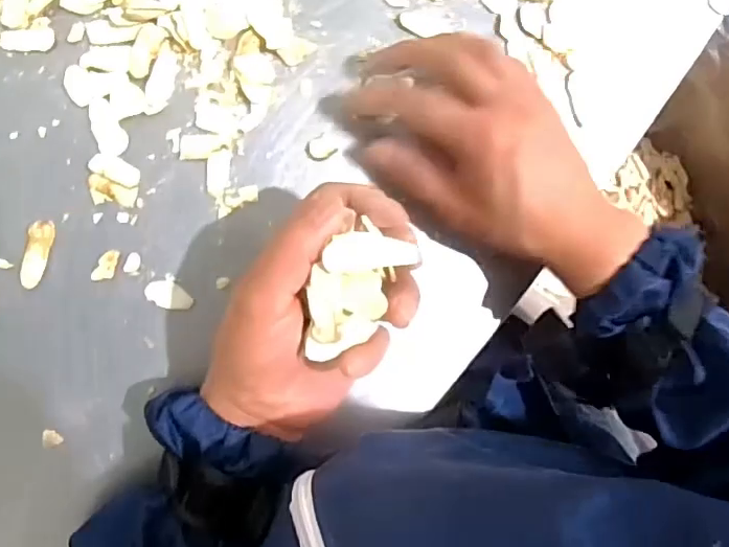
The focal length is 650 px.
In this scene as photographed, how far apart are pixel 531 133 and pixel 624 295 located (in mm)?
98

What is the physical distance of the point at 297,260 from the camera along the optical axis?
11.58 inches

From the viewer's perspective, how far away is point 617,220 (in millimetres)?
332

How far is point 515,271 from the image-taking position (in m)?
0.389

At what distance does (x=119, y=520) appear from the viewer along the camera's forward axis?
0.306 meters

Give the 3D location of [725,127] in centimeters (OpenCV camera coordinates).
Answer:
(44.1, -18.4, 68.6)

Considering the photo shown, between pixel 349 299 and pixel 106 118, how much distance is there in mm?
187

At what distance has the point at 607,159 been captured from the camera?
41.1 cm

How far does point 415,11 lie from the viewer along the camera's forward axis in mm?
387

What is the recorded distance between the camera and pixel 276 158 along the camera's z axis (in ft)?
1.221

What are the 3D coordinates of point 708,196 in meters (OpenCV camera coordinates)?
(0.488, -0.114, 0.821)

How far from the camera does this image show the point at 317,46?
0.376 m

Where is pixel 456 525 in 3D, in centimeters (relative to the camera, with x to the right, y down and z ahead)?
(3.3, 9.0, 21.7)

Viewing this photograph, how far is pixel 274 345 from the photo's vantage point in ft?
0.992
